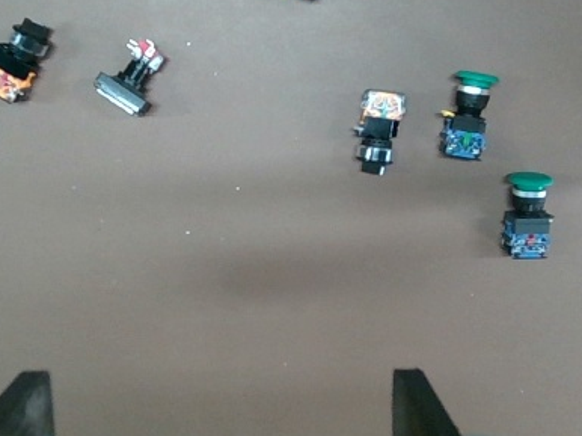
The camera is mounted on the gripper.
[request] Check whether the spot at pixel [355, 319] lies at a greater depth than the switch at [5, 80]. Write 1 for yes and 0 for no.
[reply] 1
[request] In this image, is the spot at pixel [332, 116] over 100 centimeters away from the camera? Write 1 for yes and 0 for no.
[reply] 0
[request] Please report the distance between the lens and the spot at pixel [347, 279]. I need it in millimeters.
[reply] 595 millimeters
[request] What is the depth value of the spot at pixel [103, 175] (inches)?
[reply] 22.3 inches
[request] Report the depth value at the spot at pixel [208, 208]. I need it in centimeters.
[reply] 57.5 centimeters
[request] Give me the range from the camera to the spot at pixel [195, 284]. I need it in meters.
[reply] 0.594 meters
